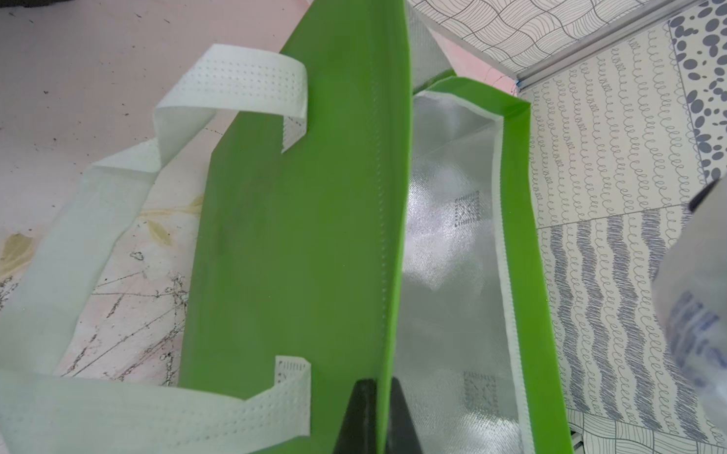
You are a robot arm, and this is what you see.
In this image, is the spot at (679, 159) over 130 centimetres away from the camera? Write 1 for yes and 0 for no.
0
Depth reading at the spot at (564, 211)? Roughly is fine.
About 70 centimetres
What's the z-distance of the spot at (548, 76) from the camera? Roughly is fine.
About 73 centimetres
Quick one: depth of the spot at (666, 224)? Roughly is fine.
About 56 centimetres
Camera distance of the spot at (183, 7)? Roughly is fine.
About 33 centimetres
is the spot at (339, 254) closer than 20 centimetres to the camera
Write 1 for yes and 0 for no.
1
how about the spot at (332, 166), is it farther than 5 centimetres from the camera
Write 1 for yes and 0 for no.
1
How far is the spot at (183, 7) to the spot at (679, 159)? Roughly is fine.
About 77 centimetres
